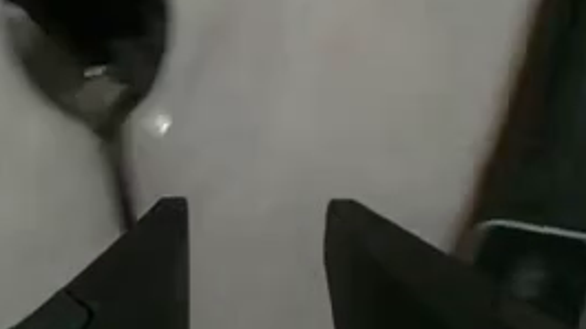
Seen from the camera, the silver spoon at pixel x=85, y=7 lies at a depth of 6.2 in.
The distance between the lens and the point at x=326, y=96 is 7.2 in.
The point at x=410, y=142 has a depth from the camera of 7.4 in.
For the point at x=69, y=34 versus the point at x=363, y=122, the deeper object is the point at x=363, y=122.
The distance of the point at x=69, y=34 from the silver spoon at pixel x=85, y=7 is about 0.3 in.
